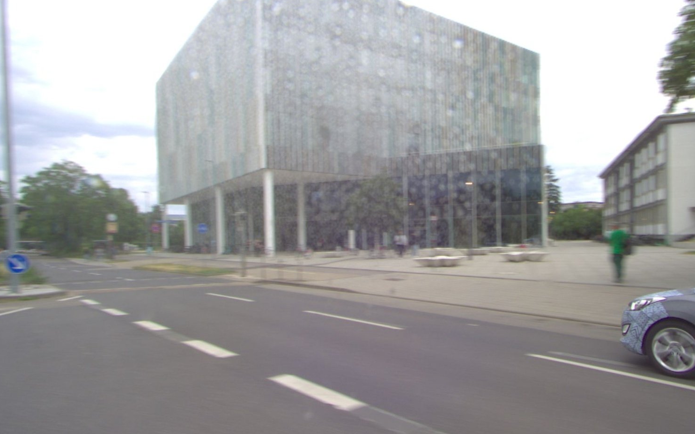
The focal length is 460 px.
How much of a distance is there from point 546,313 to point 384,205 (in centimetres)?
2142

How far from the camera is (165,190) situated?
78.4 meters

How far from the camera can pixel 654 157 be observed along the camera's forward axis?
44473mm

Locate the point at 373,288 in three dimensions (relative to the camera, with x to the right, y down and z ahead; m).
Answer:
(0.88, 2.33, 15.54)

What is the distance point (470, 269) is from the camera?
20.1 meters

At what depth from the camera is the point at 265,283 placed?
65.3 ft

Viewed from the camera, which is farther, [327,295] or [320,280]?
[320,280]

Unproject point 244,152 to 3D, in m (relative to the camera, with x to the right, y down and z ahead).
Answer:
(-10.56, -6.35, 48.61)

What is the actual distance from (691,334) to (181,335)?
24.5 feet

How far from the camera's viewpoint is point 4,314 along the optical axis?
11297 mm

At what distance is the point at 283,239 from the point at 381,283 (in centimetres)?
4143

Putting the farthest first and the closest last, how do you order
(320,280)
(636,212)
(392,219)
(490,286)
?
(636,212), (392,219), (320,280), (490,286)

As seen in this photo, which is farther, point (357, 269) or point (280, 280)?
point (357, 269)

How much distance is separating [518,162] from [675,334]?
44.3m

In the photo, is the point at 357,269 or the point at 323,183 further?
the point at 323,183

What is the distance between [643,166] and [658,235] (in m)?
9.91

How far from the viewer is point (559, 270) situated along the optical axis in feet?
58.2

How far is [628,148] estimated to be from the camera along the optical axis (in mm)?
53506

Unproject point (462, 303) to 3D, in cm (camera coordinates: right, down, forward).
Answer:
(297, 215, 1164)

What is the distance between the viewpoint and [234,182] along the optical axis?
5382 cm

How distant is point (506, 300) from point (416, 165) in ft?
130

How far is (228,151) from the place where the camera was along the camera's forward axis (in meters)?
52.4

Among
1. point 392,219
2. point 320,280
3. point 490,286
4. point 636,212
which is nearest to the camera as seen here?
point 490,286
